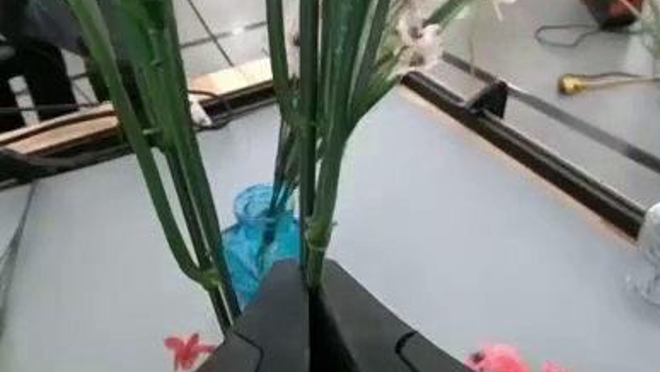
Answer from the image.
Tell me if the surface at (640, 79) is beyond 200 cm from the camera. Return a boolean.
true
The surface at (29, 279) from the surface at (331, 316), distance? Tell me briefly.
Roughly 54.4 cm.
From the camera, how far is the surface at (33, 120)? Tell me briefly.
Roughly 87.0 cm.
